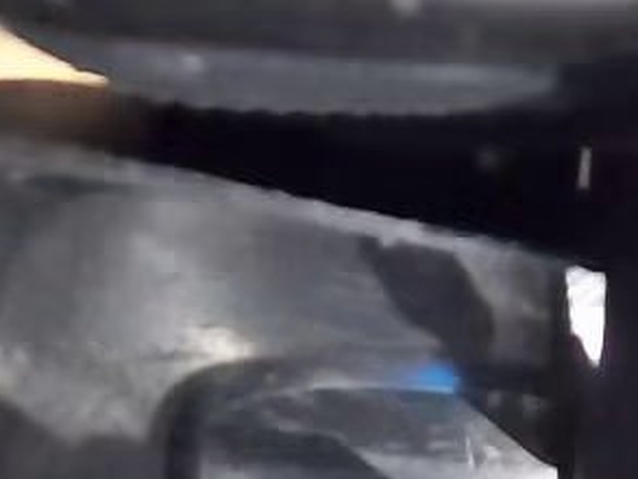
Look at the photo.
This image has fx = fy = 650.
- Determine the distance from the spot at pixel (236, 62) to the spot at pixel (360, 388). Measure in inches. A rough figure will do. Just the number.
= 3
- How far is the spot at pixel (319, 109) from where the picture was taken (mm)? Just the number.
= 64
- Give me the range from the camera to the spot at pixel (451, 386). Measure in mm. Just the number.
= 113
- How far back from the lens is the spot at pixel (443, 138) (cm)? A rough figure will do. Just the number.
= 9
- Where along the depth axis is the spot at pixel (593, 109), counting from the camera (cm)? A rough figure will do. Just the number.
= 6
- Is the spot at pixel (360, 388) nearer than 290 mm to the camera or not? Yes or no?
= yes
